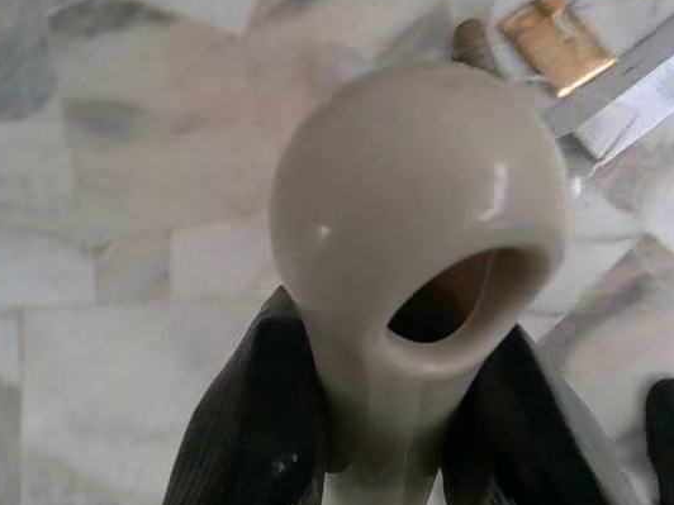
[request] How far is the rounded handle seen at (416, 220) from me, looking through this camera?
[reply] about 0.062 meters
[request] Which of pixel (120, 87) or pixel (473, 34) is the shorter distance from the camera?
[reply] pixel (473, 34)
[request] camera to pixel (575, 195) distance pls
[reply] about 0.691 meters
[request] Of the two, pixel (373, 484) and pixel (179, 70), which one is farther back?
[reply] pixel (179, 70)
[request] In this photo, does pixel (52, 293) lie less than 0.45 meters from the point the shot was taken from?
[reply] nope
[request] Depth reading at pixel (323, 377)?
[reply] about 0.063 meters
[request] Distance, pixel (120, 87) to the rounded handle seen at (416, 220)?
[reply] about 0.928 meters
